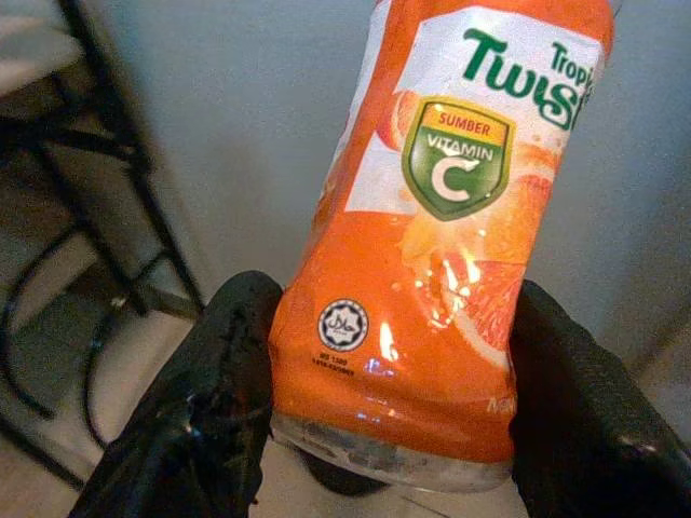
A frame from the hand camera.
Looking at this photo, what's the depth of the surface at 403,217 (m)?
~0.074 m
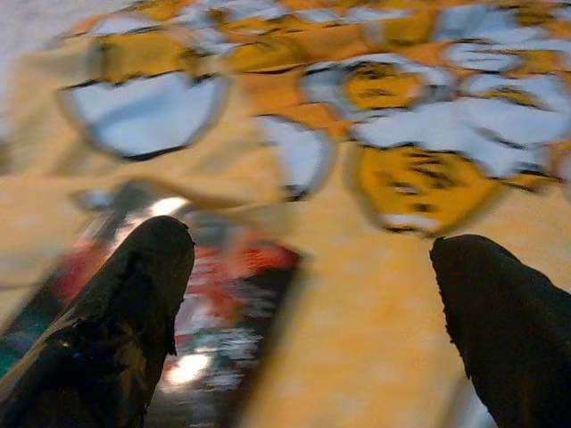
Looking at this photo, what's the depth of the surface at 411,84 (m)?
~0.441 m
